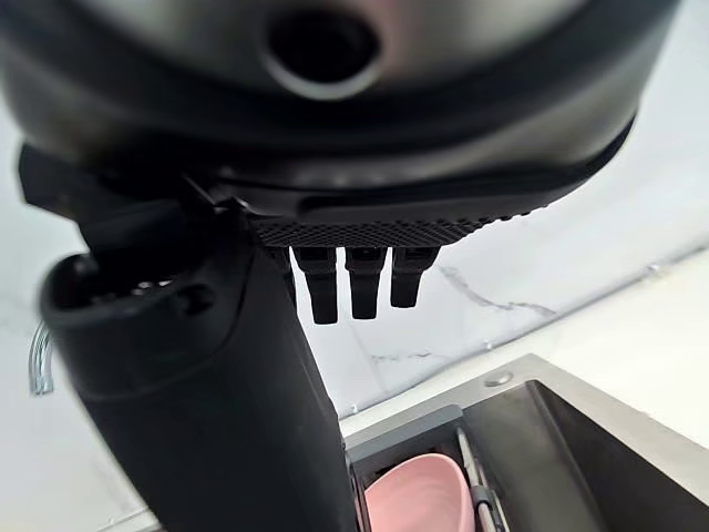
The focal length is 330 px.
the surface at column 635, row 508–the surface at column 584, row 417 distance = 6 cm.
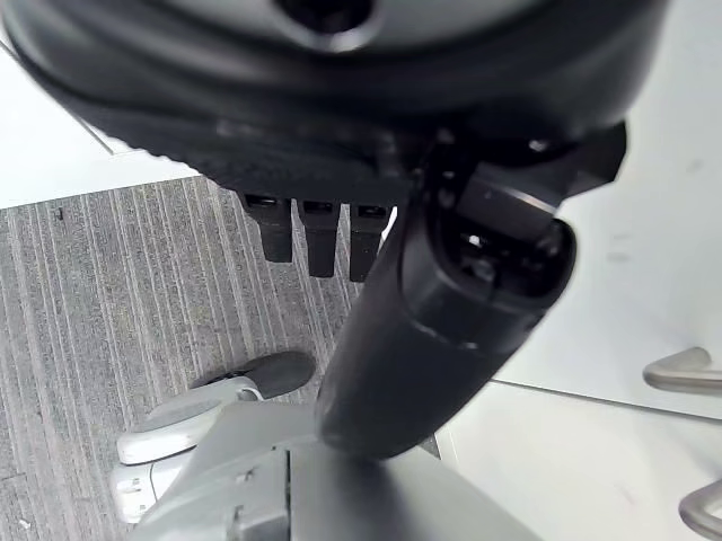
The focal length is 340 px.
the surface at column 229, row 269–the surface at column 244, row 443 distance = 55 cm.
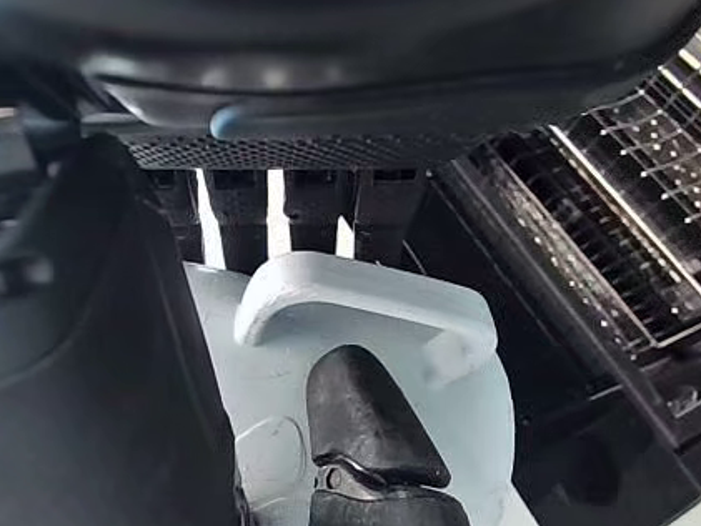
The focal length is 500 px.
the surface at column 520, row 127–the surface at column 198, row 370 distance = 5 cm.
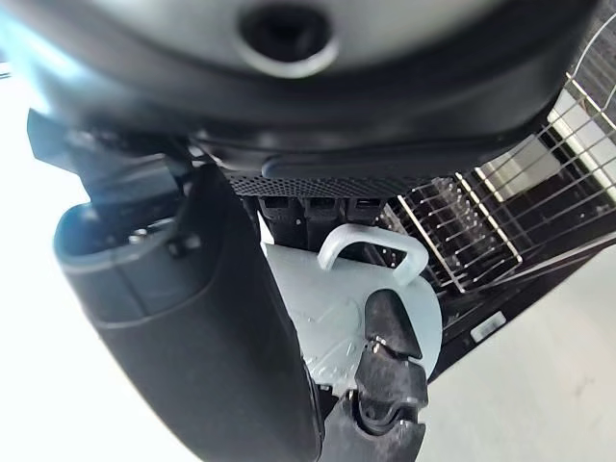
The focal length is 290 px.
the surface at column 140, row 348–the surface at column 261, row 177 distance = 4 cm.
